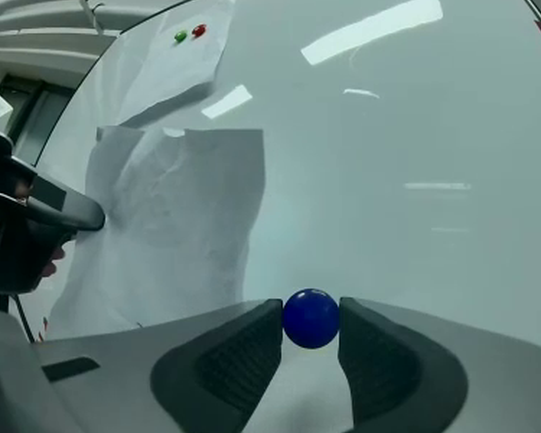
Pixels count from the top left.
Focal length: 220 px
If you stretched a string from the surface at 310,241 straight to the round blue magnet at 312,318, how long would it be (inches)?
2.2 inches.
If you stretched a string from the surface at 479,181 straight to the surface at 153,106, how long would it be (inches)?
15.4 inches.
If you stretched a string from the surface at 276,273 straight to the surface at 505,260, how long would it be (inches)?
6.4 inches.
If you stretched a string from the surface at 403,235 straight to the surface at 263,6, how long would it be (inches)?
16.0 inches.
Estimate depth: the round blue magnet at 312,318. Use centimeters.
10.7 centimeters.
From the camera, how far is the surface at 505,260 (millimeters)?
94 millimeters.
